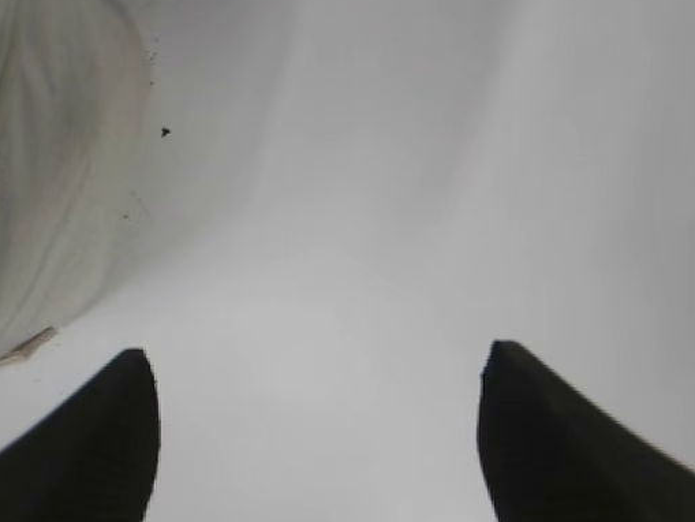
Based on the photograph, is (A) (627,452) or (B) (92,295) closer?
(A) (627,452)

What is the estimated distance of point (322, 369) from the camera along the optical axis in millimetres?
271

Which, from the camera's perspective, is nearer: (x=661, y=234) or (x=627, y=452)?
(x=627, y=452)

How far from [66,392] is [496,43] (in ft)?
0.715

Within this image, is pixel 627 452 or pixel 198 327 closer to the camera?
pixel 627 452

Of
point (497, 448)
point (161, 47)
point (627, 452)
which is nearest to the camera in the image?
point (627, 452)

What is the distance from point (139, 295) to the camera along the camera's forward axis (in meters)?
0.265

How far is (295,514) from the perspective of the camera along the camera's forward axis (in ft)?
0.910

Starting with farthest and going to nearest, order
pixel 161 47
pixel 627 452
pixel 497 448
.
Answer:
pixel 161 47
pixel 497 448
pixel 627 452

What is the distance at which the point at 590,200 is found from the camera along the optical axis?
0.268 metres

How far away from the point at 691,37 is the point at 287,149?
0.160 m

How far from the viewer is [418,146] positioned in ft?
0.860

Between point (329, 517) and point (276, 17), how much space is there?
0.659 ft

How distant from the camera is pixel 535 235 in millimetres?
268

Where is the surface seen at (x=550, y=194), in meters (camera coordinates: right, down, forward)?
(0.080, -0.026, 0.267)

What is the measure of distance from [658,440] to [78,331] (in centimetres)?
23.9

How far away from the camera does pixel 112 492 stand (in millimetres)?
96

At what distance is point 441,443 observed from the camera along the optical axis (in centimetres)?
27.7

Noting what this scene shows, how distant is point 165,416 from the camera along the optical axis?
27.0 centimetres

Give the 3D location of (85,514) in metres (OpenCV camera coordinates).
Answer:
(-0.034, 0.033, 0.087)

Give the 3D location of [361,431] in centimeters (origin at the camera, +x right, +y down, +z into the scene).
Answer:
(0.6, 7.0, 27.5)

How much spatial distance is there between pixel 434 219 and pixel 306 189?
0.171ft

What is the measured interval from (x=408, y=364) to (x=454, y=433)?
3.5 centimetres
